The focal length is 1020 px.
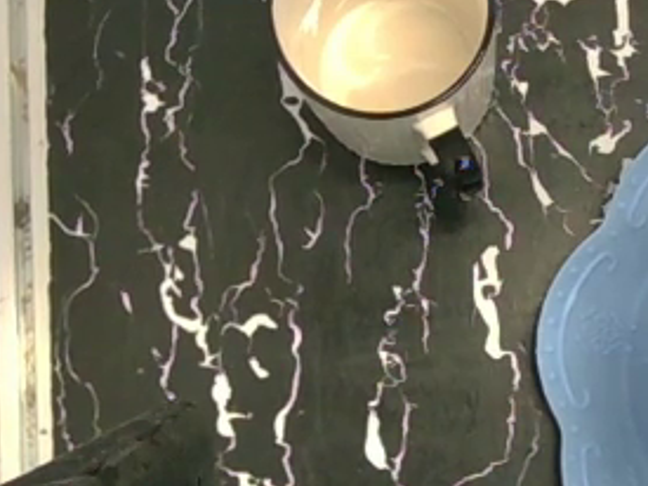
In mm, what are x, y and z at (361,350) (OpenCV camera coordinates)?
(19, 50, 478)

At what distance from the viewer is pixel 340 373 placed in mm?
478

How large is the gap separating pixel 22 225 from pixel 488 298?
228 millimetres

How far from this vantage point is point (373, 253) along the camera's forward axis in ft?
1.588

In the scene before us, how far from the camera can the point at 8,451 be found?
506 millimetres

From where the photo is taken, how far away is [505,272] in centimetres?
47.1

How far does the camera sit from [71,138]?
518mm

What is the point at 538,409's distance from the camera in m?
0.459

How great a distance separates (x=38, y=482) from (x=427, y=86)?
1.094 feet

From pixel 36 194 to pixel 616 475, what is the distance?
302 millimetres

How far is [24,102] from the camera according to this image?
0.533 metres

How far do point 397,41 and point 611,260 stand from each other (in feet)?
0.458

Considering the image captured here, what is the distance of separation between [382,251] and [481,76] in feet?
0.349

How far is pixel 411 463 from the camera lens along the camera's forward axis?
0.466 m

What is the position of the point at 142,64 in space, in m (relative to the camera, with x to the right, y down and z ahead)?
(-0.083, -0.084, 0.517)

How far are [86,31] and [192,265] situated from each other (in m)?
0.125

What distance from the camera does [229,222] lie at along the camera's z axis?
49.8 cm

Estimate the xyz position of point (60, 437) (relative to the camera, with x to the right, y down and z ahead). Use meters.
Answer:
(-0.118, 0.091, 0.498)
